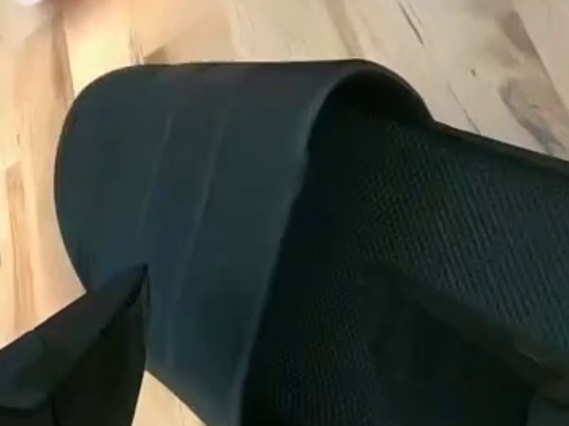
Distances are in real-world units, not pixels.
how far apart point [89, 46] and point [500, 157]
~7.6 in.
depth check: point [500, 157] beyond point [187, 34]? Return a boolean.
False
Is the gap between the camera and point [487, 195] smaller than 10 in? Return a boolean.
True
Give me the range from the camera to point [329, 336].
~5.2 in.
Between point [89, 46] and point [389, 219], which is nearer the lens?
Point [389, 219].
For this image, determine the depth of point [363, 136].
~5.3 in.
